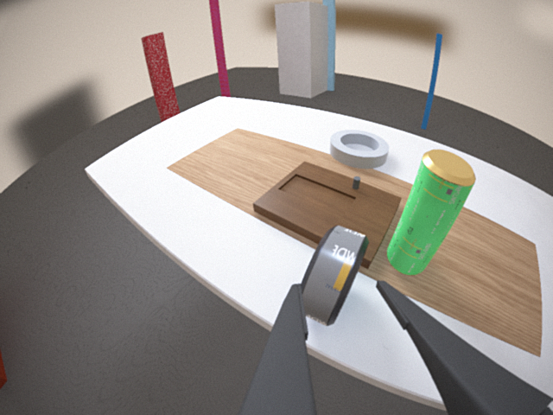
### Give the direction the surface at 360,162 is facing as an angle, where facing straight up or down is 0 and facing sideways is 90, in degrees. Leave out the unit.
90

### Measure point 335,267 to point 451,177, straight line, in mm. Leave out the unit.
114

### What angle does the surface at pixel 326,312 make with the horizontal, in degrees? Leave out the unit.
73

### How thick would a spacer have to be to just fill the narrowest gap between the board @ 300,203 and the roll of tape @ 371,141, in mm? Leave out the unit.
52

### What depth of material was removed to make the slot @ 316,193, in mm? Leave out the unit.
5

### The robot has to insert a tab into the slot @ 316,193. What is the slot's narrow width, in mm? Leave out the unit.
46

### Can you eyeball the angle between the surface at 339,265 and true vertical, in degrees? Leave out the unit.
69

